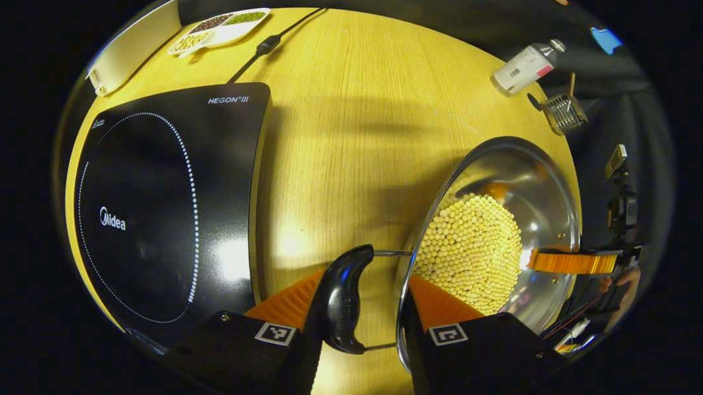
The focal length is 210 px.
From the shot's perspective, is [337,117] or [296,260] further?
[337,117]

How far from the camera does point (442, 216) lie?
0.178 metres

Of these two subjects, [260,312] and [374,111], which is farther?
[374,111]

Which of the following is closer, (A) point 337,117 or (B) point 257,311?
(B) point 257,311

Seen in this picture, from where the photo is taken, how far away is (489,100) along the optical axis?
24.8 cm

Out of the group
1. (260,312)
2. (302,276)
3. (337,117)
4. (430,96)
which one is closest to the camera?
(260,312)

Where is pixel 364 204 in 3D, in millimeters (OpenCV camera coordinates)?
(11, 7, 180)

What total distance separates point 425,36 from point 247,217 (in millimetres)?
415

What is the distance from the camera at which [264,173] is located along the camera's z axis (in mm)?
169

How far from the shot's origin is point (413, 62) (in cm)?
22.8

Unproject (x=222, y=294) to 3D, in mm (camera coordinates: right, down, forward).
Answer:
(-87, 74, 107)

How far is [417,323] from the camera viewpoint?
0.080 m

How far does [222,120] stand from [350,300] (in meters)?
0.159

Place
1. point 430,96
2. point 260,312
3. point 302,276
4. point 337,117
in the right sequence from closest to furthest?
point 260,312 → point 302,276 → point 337,117 → point 430,96

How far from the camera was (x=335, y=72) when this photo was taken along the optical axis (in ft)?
0.661

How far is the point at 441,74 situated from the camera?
0.235 m

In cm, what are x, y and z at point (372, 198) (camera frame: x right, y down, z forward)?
(1.8, 0.1, 18.2)

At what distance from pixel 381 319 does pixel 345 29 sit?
0.429 metres

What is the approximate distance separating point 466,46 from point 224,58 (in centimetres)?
44.6

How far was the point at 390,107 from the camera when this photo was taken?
0.205m

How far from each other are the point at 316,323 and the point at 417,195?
0.151m

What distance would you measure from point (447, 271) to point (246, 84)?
25.4 cm

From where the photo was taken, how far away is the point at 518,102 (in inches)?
10.73
